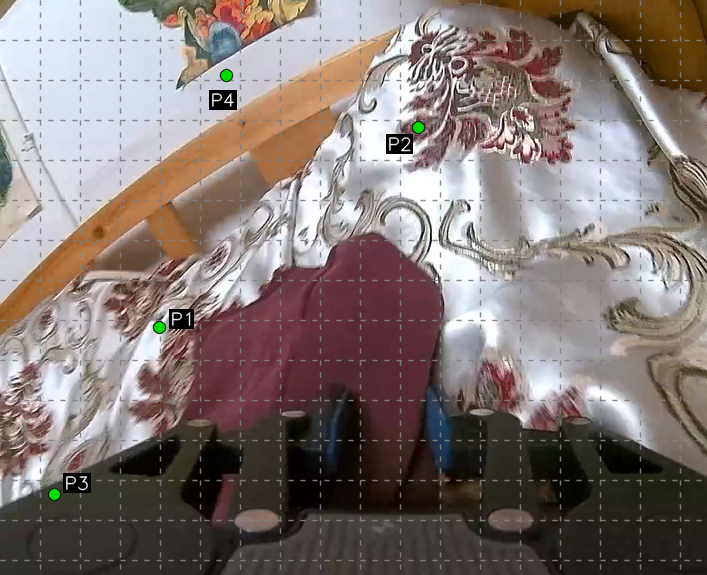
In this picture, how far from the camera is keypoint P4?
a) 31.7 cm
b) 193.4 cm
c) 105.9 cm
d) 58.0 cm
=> d
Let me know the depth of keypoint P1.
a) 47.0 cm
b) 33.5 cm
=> a
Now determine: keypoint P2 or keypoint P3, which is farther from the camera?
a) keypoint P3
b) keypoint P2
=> b
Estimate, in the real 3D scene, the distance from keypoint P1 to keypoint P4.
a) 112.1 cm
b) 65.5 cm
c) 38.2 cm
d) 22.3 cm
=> c
